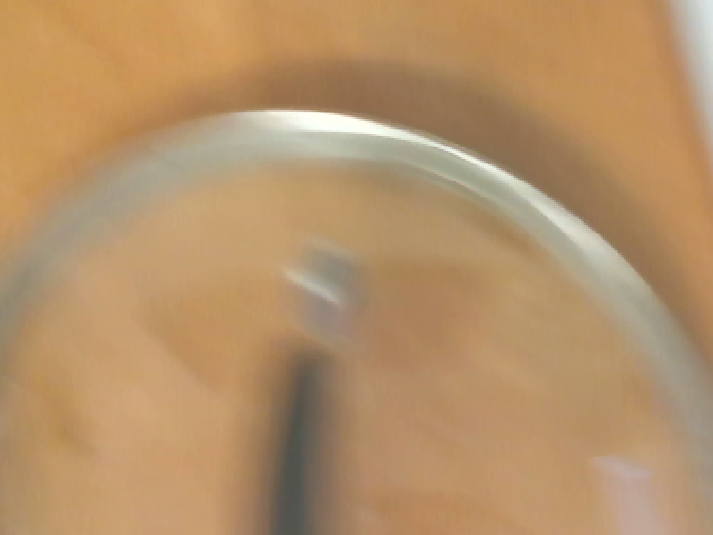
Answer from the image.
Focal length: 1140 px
The actual distance between the spot at (133, 484) and the spot at (628, 326) is close to 13.4 cm.
Along the camera's viewing axis, the spot at (305, 450) is 30.0 cm out.
The distance from the camera to the spot at (137, 14) is 30.8 cm.
Between the spot at (87, 346) and the spot at (486, 411), the distance is 10.6 cm.
The spot at (486, 411) has a depth from the camera of 29.4 cm.
The 3D distance between the spot at (137, 14) and the spot at (451, 137) comes to 9.1 cm.
